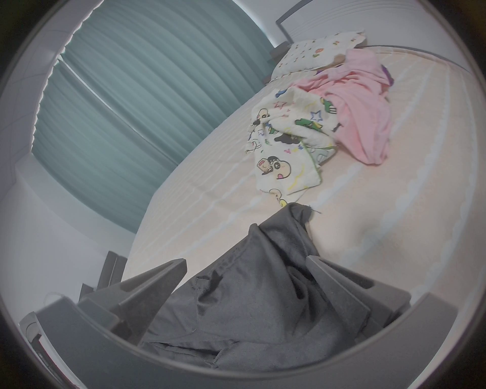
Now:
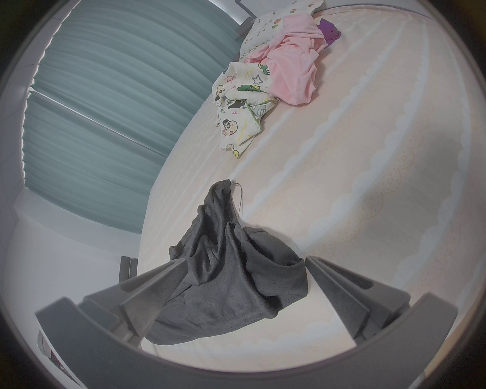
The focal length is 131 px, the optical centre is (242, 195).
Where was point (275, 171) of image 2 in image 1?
[340, 248]
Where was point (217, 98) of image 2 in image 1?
[257, 122]
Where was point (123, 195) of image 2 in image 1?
[124, 192]
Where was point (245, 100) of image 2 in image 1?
[302, 138]
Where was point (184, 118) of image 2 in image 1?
[203, 129]
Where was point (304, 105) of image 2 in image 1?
[374, 166]
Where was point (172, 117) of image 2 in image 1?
[190, 126]
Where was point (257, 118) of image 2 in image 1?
[318, 167]
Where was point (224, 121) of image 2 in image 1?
[270, 158]
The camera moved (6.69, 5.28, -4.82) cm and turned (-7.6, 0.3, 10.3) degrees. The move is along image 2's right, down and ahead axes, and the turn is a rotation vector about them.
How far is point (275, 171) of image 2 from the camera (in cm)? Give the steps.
In image 1: (340, 248)
Lens distortion: too large to triangulate
Depth by eye ≈ 16.6 cm
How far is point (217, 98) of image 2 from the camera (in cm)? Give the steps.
In image 1: (257, 122)
Lens distortion: too large to triangulate
Depth by eye ≈ 29.7 cm
